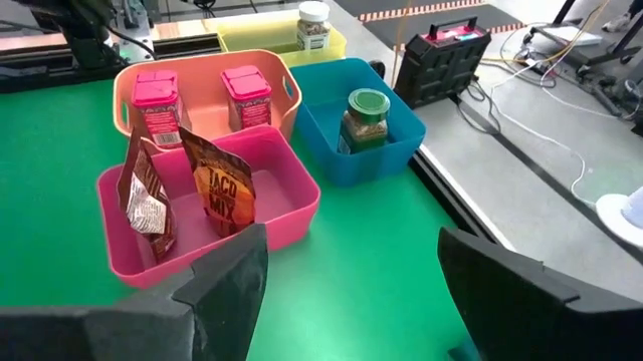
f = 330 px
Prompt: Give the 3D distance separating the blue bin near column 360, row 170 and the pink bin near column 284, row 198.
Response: roughly 0.095 m

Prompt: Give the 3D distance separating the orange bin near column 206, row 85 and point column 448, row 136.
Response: roughly 1.624 m

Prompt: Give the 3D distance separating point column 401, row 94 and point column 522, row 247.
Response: roughly 1.045 m

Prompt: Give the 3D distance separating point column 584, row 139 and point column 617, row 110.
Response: roughly 0.468 m

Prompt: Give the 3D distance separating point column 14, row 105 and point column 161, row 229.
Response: roughly 0.367 m

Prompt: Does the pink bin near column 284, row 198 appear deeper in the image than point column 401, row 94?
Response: no

